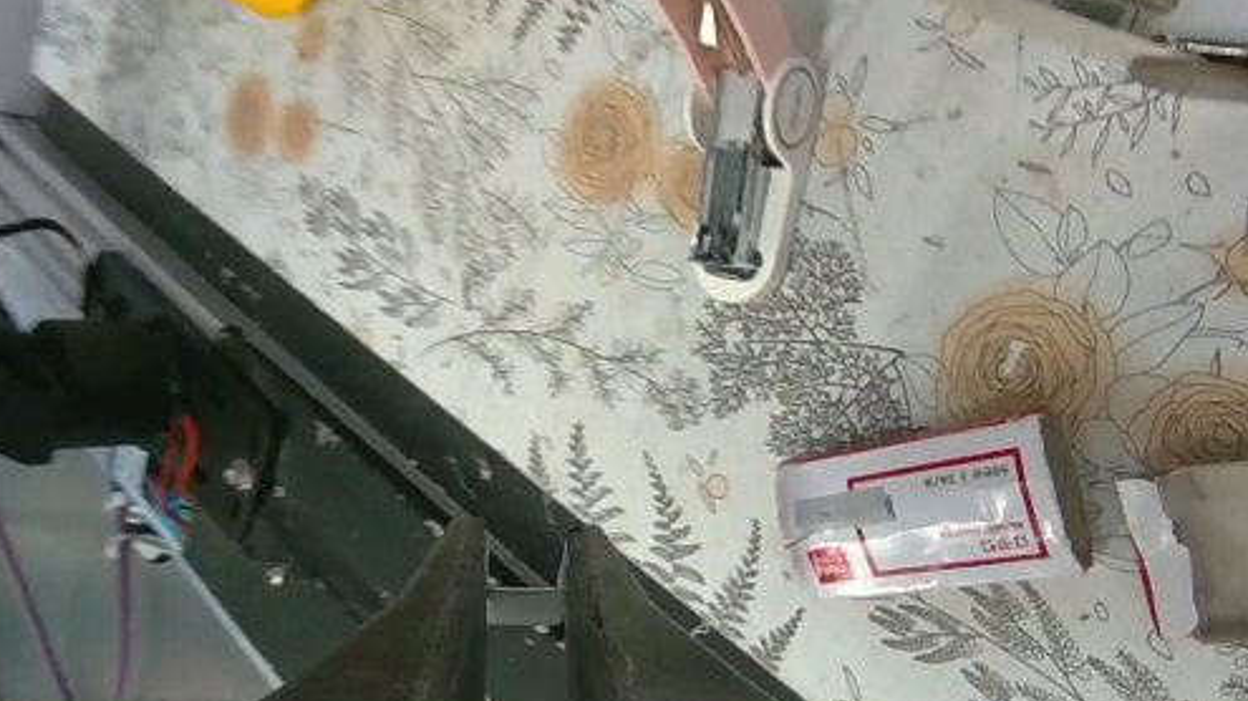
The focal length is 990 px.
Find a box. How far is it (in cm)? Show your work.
Pixel: (974, 503)
Opposite edges: (780, 519), (1079, 492)
Size in the image = sqrt((1079 - 780)^2 + (519 - 492)^2) = 300 px
Real size ≈ 6.9 cm
Distance = focal length * real size / size in the image = 990 * 6.9 / 300 = 22.8 cm
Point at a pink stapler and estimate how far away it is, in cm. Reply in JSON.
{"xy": [757, 102], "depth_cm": 25.7}
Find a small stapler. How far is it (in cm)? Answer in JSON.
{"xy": [1221, 11], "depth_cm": 19.1}
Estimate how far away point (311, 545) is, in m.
0.44
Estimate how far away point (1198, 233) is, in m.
0.21
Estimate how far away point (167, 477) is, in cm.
50.6
